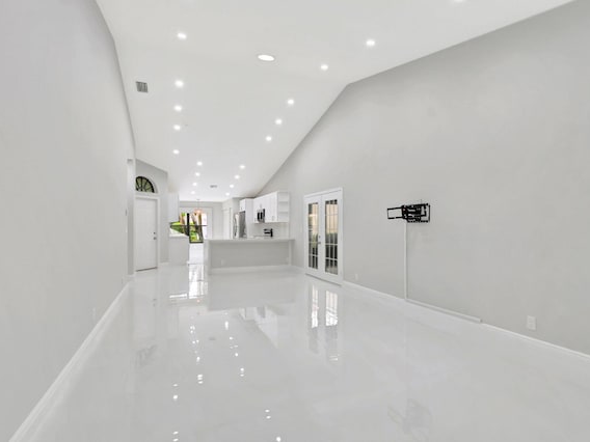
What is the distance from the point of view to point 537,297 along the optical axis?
136 inches

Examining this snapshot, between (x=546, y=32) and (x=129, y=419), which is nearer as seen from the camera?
(x=129, y=419)

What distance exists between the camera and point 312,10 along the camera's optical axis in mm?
3794

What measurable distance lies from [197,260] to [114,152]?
7421 millimetres

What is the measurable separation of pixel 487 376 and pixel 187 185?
1118 centimetres

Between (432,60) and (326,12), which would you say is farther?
(432,60)

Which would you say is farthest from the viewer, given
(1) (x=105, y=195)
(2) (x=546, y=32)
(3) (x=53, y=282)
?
(1) (x=105, y=195)

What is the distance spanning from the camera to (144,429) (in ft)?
6.55

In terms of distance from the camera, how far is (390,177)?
5550 millimetres

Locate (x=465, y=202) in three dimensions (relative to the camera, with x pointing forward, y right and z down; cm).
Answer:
(424, 210, -22)

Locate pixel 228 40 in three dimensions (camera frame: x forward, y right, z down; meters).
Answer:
(4.66, -0.90, -2.43)

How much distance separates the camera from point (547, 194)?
132 inches

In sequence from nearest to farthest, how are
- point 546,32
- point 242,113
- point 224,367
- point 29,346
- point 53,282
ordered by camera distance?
point 29,346, point 53,282, point 224,367, point 546,32, point 242,113

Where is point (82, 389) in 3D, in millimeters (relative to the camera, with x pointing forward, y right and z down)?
(2483, -1522, 1210)

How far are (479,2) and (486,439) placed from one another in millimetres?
3741

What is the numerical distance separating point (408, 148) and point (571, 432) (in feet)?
12.9

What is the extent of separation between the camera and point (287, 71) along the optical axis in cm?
565

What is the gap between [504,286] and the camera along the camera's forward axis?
3764 mm

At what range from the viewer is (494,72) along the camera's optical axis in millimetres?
3911

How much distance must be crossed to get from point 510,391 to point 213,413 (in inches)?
81.5

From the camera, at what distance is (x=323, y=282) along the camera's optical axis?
731cm

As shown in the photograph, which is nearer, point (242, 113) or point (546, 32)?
point (546, 32)

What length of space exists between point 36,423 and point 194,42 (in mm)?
4550
